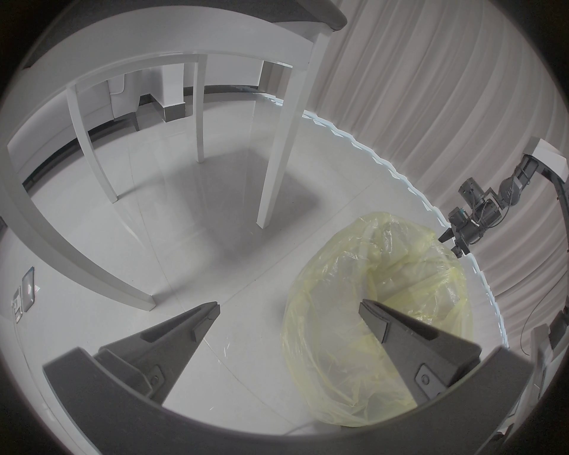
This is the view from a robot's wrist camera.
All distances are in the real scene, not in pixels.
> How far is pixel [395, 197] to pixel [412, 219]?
About 0.165 m
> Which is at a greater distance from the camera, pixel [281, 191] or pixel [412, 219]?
Pixel [412, 219]
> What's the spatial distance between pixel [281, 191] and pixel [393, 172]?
About 1.083 m
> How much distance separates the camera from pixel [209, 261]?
About 0.326 m
